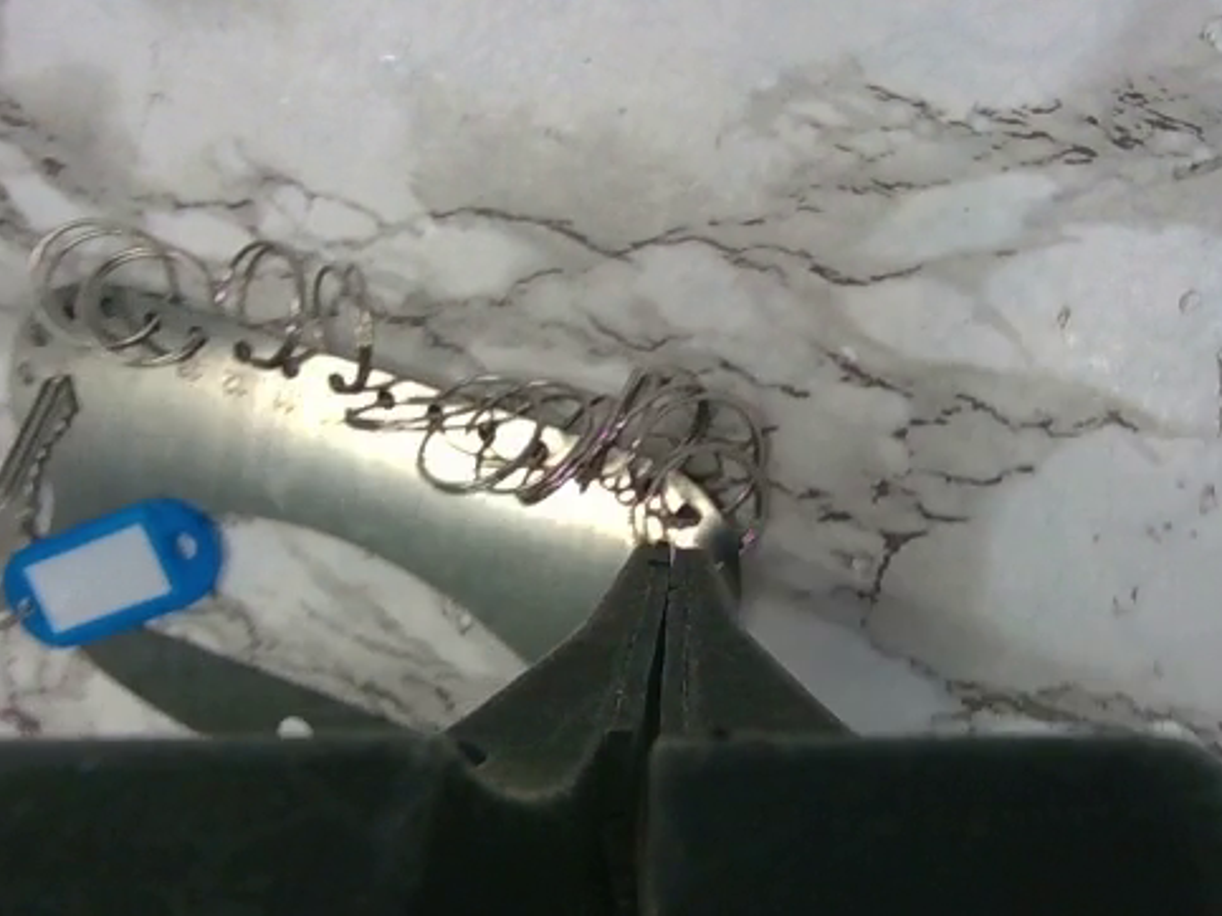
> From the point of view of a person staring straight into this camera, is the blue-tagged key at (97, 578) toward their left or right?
Right
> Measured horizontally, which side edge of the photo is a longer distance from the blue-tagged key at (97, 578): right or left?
Right
